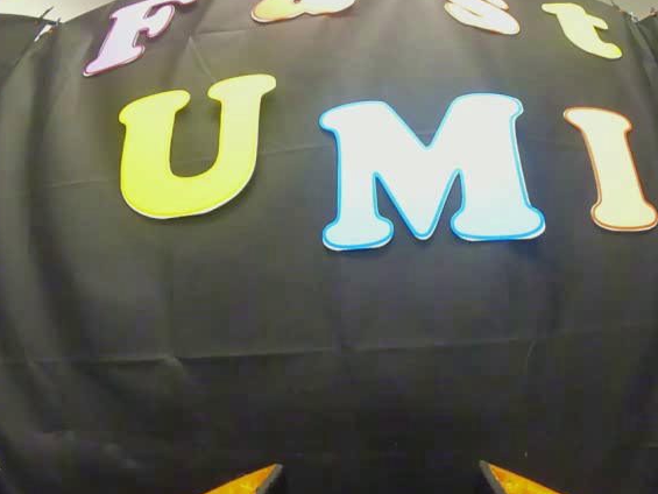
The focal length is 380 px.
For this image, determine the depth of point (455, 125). Around 602 millimeters.
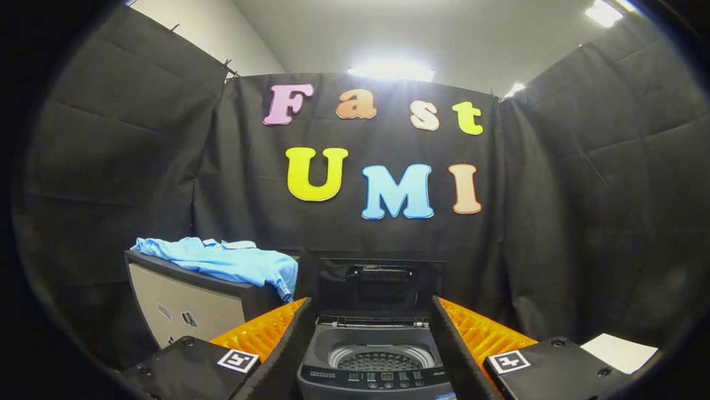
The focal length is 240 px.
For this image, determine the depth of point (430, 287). Around 601 millimeters.
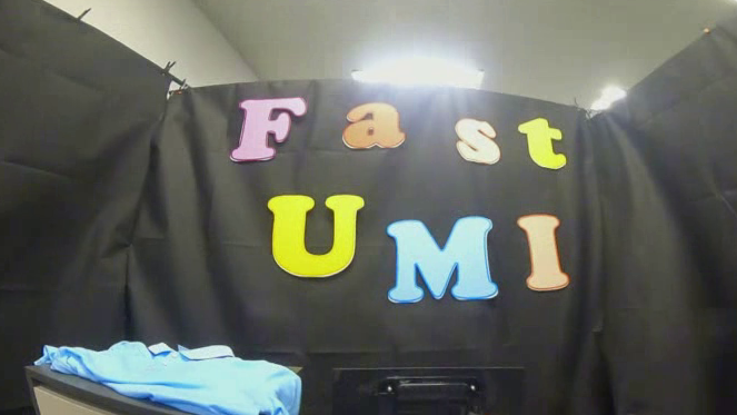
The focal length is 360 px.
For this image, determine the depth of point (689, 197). Around 793 millimeters.
